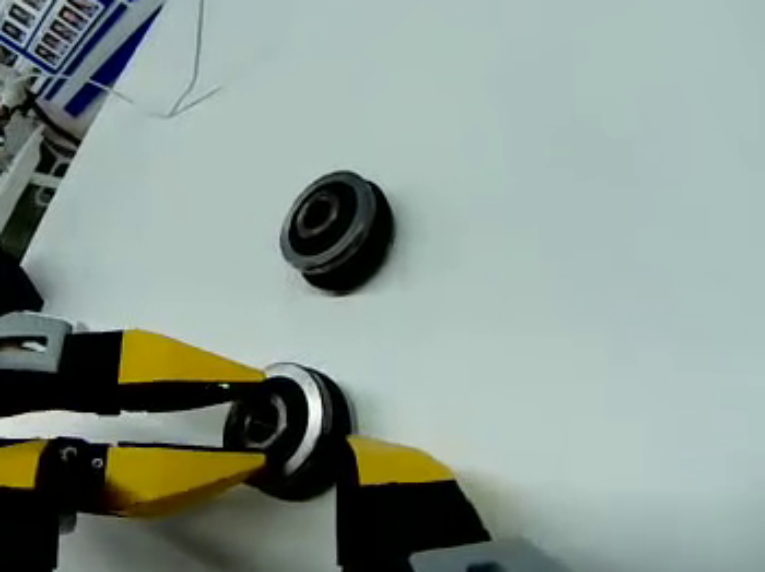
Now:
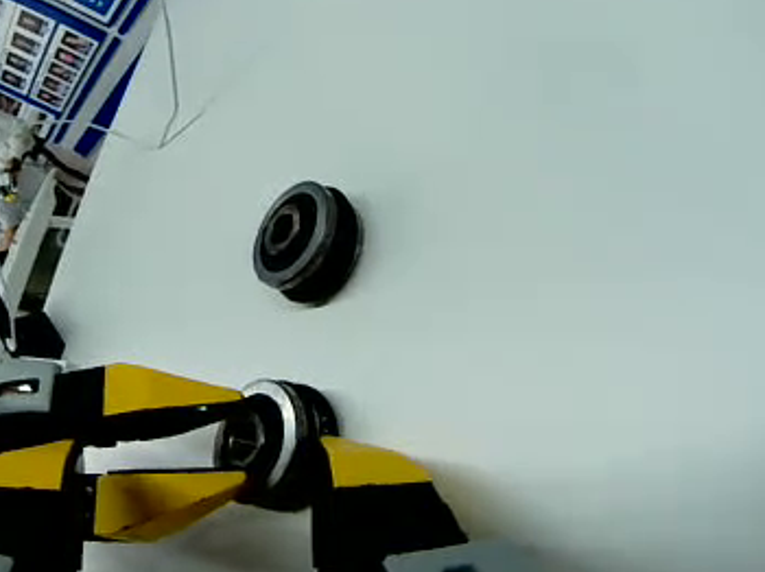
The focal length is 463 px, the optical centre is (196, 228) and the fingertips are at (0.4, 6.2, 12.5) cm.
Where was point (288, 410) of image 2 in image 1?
[314, 397]
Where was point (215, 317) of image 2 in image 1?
[227, 293]
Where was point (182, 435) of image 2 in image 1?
[188, 411]
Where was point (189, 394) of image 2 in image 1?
[210, 369]
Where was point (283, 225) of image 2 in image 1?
[317, 211]
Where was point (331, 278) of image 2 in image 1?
[359, 269]
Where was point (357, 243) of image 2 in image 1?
[389, 239]
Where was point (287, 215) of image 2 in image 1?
[323, 201]
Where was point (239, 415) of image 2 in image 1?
[259, 397]
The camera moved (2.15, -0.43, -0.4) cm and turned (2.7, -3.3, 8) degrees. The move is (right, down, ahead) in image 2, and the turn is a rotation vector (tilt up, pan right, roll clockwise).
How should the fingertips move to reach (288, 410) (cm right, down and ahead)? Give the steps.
Match in image 1: (314, 397)
Lens distortion: small
Without the rotation = (314, 397) rotated by (-2.7, 3.3, -8) degrees = (370, 405)
Shift in x = 370 − 288 = 82 px
Pixels from centre = 370 − 196 = 174 px
Depth = (focal length × move right − pixels from centre × move ahead) / shift = (463 × 2.15 − 174 × (-0.4)) / 82 = (995.45 − (-69.6)) / 82 = 1065.05 / 82 = 13.0 cm
Right of the camera ≈ 2.7 cm
Down from the camera ≈ 5.4 cm
Offset = (right, down, depth) − fingertips = (2.7, 5.4, 13.0) − (0.4, 6.2, 12.5) = (2.3, -0.8, 0.5) cm
Between the fingers? maybe
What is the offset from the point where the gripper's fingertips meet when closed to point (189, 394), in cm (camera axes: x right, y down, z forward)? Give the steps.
Match in image 1: (210, 369)
Lens distortion: small
Without the rotation = (210, 369) rotated by (-2.7, 3.3, -8) degrees = (259, 389)
Shift in x = 259 − 189 = 70 px
Pixels from centre = 259 − 196 = 63 px
Depth = (focal length × move right − pixels from centre × move ahead) / shift = (463 × 2.15 − 63 × (-0.4)) / 70 = (995.45 − (-25.2)) / 70 = 1020.65 / 70 = 14.6 cm
Right of the camera ≈ -0.3 cm
Down from the camera ≈ 5.5 cm
Offset = (right, down, depth) − fingertips = (-0.3, 5.5, 14.6) − (0.4, 6.2, 12.5) = (-0.7, -0.7, 2.1) cm
Between the fingers? no
